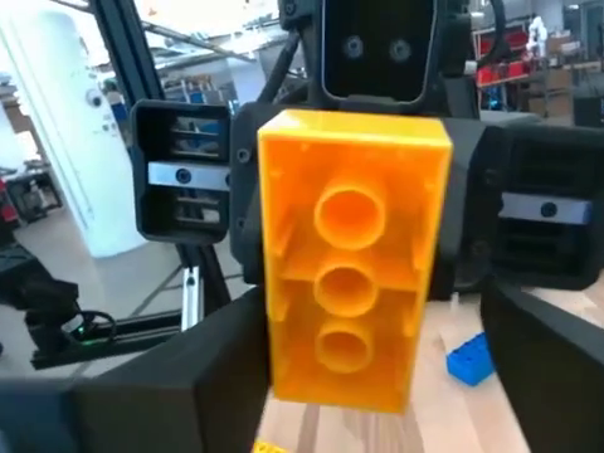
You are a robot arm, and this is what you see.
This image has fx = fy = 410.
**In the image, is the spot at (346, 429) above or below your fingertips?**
below

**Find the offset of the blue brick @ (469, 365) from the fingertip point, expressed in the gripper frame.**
right: 0.105 m / down: 0.196 m / forward: 0.210 m

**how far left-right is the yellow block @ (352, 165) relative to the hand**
left: 0.009 m

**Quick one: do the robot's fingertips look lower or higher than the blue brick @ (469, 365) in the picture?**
higher

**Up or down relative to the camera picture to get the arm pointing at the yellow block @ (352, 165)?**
up

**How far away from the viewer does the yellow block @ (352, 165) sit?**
0.073 m

